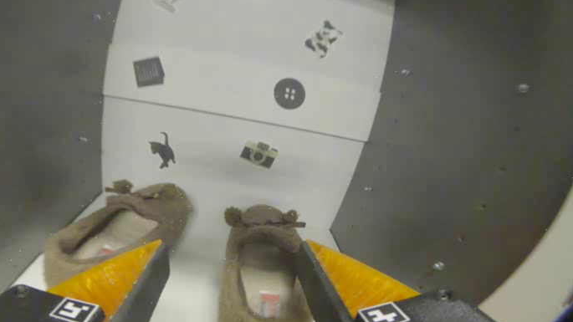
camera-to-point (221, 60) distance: 30.3 cm
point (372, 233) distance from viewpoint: 30.0 cm
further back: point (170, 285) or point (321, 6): point (321, 6)
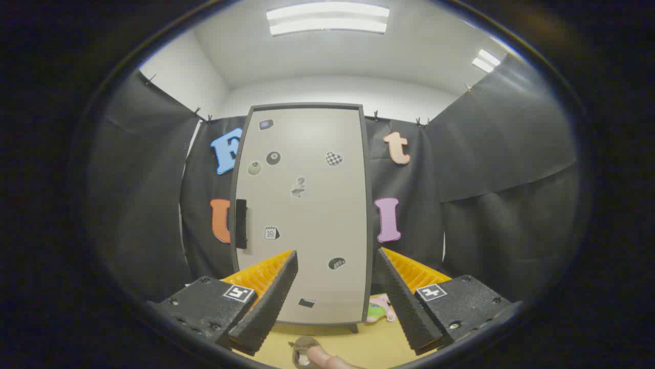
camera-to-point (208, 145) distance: 106.6 cm
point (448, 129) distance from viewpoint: 81.0 cm
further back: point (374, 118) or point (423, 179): point (374, 118)
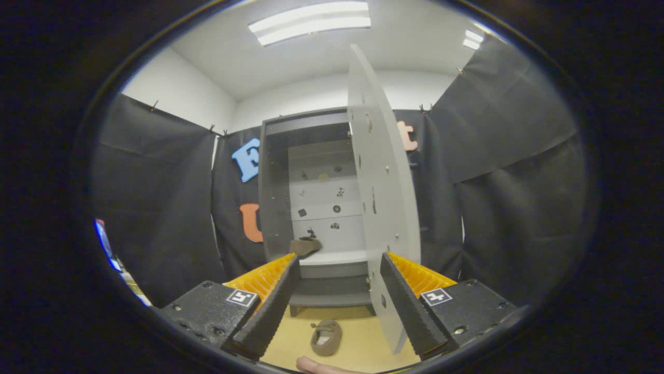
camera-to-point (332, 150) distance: 87.8 cm
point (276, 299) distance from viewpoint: 7.8 cm
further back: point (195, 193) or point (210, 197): point (210, 197)
